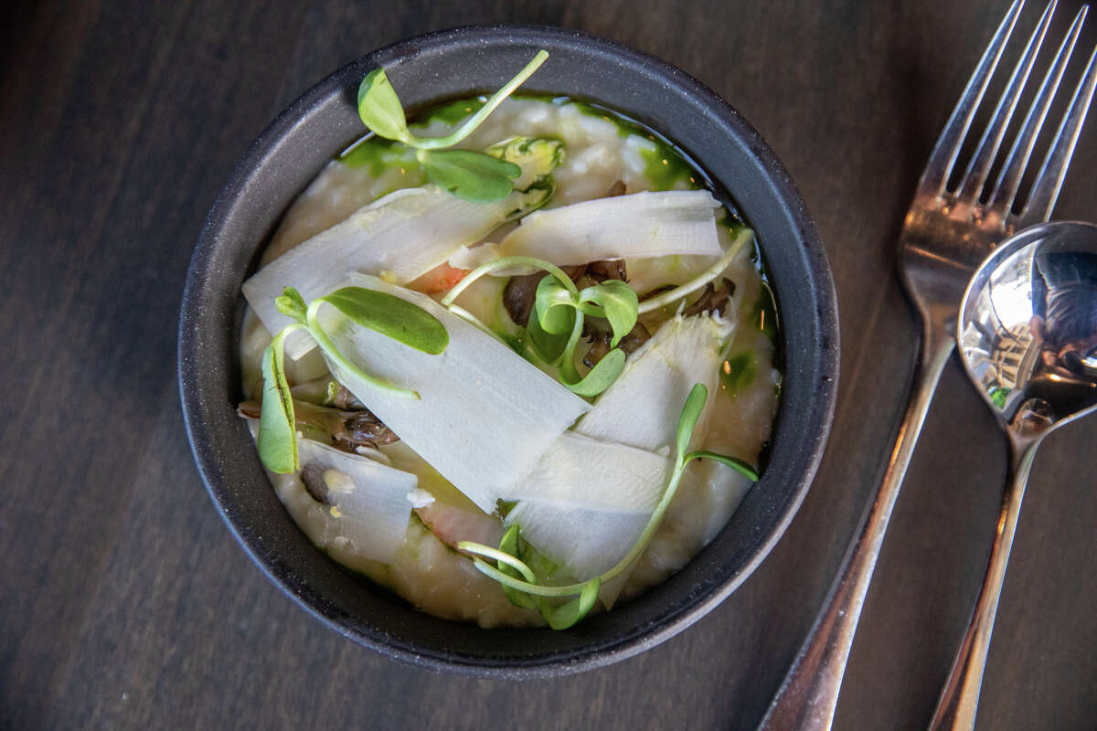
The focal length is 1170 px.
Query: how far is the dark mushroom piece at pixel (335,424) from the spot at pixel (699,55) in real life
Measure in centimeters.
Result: Roughly 13.9 centimeters.
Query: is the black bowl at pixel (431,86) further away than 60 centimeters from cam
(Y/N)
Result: N.
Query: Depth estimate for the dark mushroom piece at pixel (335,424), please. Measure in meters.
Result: Roughly 0.276 meters.
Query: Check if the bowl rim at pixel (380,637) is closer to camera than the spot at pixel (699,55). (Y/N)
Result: Y.
